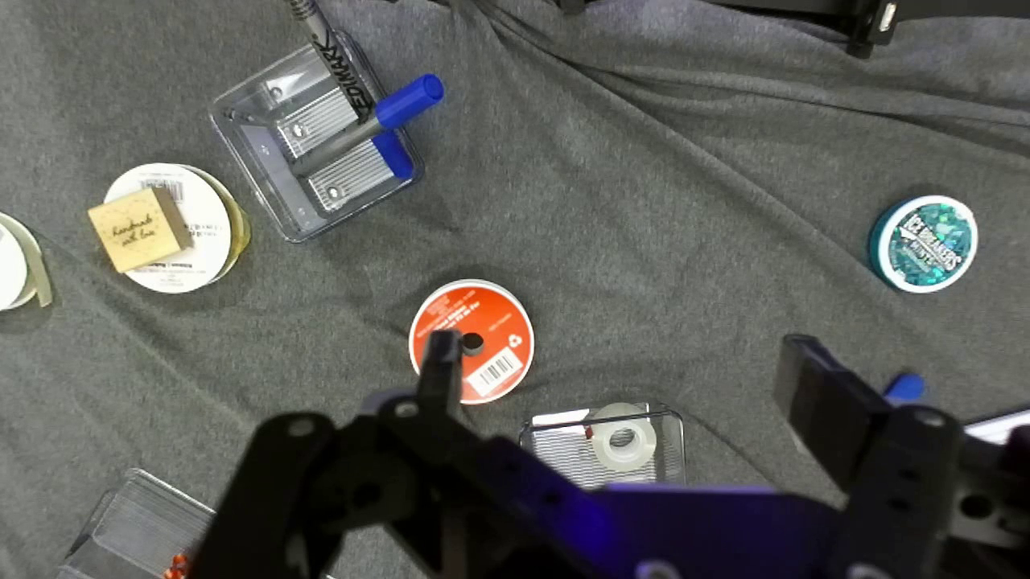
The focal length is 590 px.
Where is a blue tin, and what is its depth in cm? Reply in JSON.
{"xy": [926, 243], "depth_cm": 48.1}
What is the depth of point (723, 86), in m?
0.460
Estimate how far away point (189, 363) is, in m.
0.499
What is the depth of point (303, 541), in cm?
8.3
